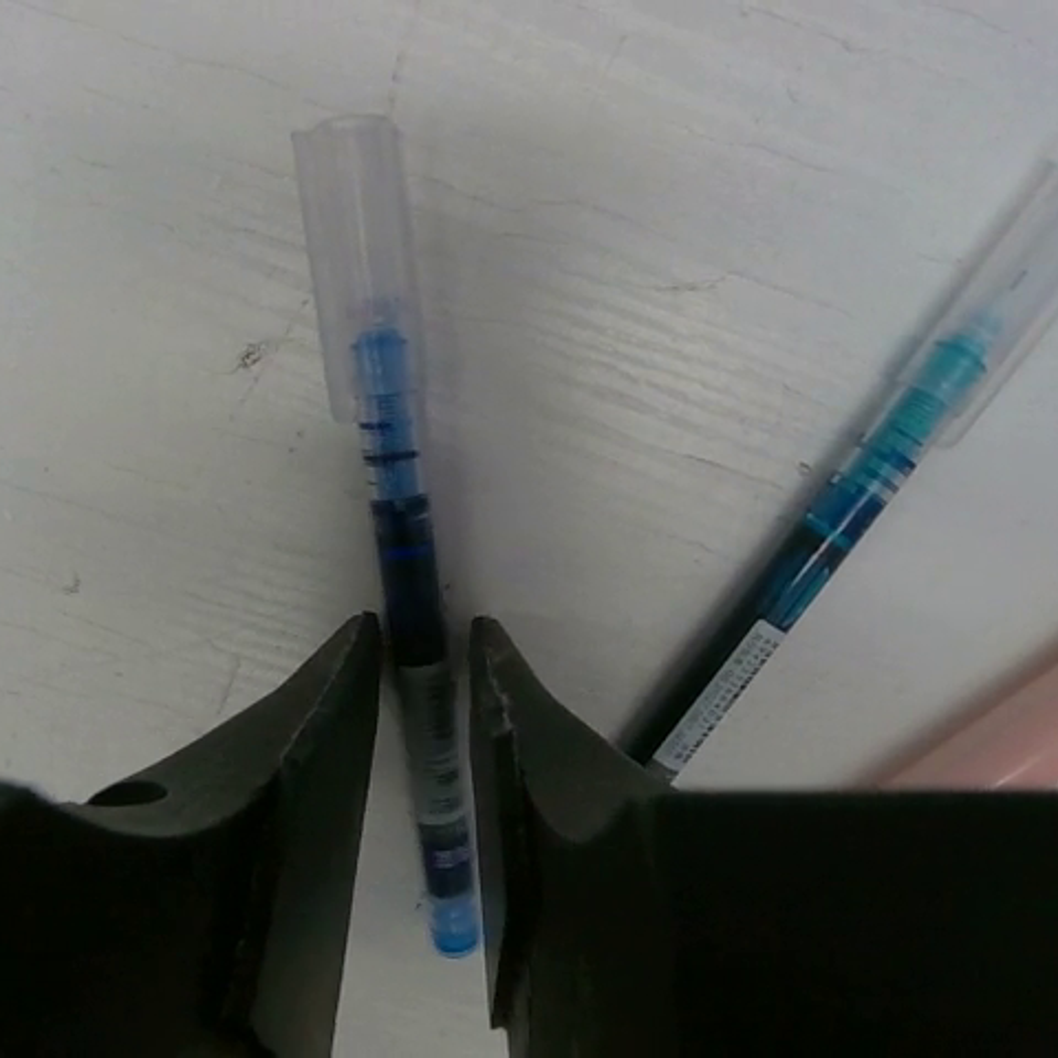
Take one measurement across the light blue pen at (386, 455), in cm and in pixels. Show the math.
True size ≈ 14.5 cm
Endpoints: (343, 117), (451, 955)
Size in pixels = √((451 − 343)² + (955 − 117)²) = 845 px
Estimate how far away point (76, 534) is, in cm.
14.8
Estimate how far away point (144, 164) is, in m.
0.13
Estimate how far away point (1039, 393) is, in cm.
13.9
